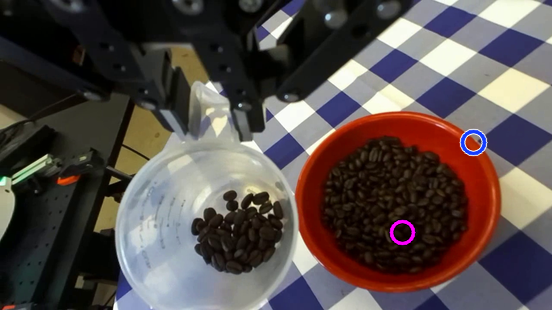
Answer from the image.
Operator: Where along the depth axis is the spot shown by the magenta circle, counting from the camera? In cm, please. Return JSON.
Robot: {"value_cm": 26.9}
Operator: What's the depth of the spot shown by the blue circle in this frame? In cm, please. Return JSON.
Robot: {"value_cm": 25.0}
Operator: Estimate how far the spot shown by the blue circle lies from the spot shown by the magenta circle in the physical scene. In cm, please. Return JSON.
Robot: {"value_cm": 9.2}
